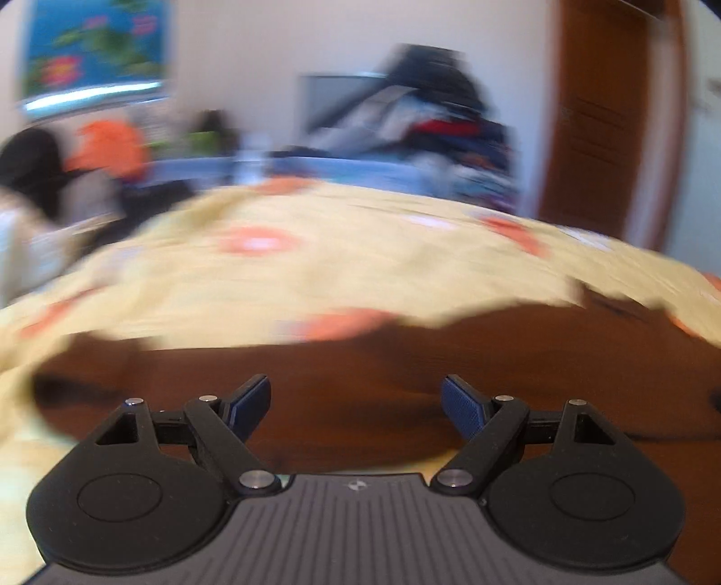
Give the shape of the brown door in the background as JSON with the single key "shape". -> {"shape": "rectangular"}
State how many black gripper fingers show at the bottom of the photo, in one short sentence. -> There are two black gripper fingers.
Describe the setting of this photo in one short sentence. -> It's a bedroom, seen from over a bed.
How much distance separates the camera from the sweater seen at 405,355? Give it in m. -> roughly 0.25m
